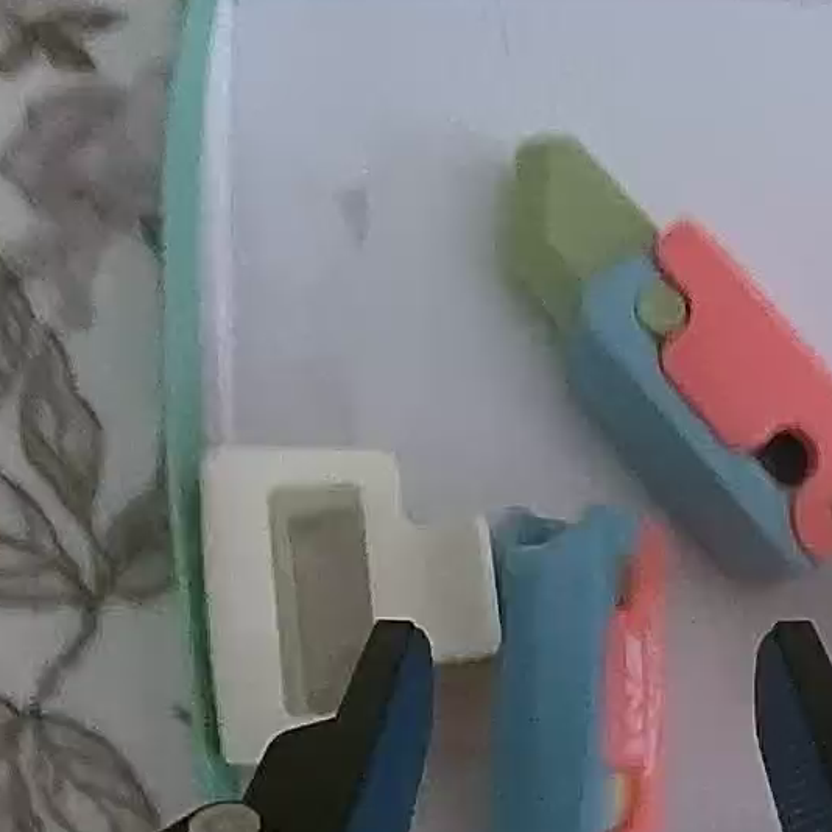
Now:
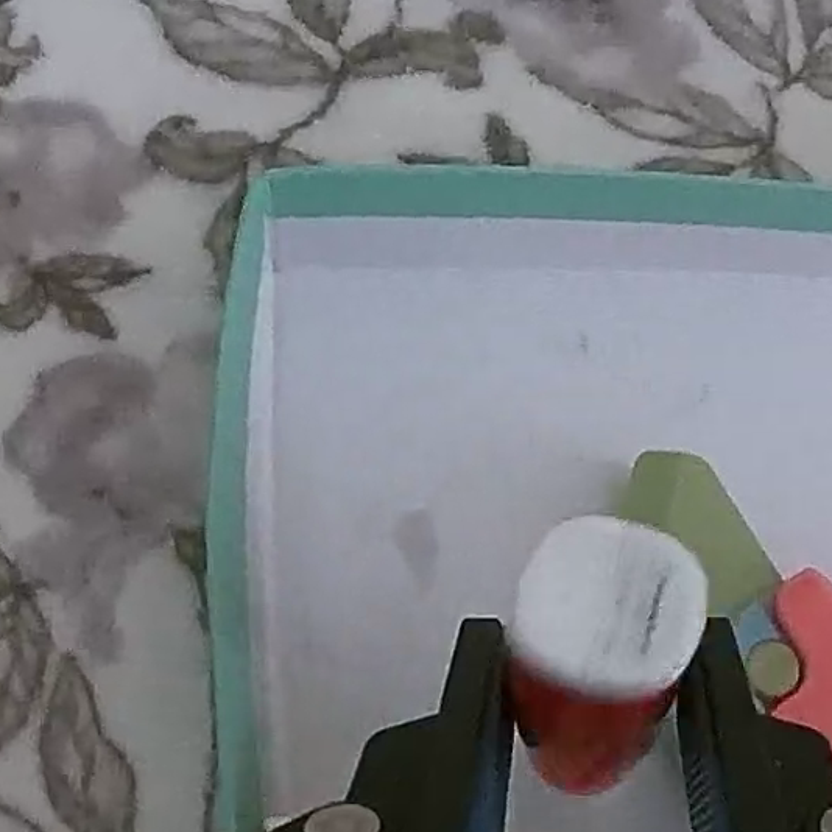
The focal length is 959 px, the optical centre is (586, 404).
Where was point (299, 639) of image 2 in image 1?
[249, 296]
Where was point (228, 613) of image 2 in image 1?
[179, 249]
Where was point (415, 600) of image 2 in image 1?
[351, 256]
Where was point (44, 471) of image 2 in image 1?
[32, 180]
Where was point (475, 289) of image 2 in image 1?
[411, 7]
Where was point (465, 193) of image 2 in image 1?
out of view
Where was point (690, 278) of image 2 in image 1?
out of view
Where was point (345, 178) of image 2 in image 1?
out of view
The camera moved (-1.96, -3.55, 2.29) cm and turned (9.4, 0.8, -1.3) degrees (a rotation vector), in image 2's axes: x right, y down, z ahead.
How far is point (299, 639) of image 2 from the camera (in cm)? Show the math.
Match in image 1: (249, 296)
Lens distortion: too large to triangulate
Estimated depth ≈ 16.3 cm
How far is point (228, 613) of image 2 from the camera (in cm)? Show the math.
Match in image 1: (179, 249)
Lens distortion: too large to triangulate
Estimated depth ≈ 13.8 cm
